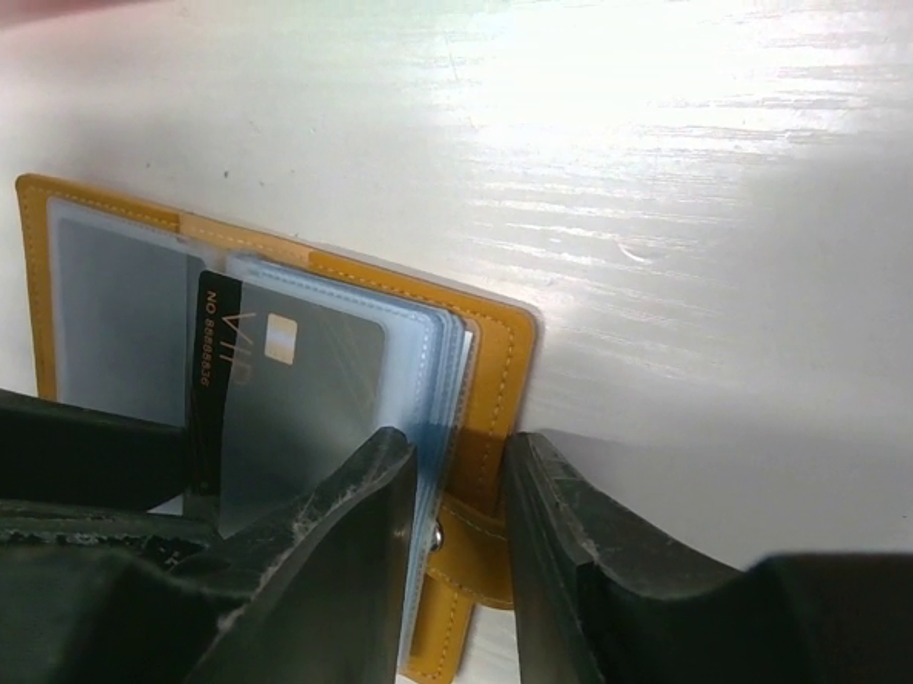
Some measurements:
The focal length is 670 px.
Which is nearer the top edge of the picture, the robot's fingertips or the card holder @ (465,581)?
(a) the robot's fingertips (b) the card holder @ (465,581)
(a)
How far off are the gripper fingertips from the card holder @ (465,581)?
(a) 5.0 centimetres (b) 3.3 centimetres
(b)
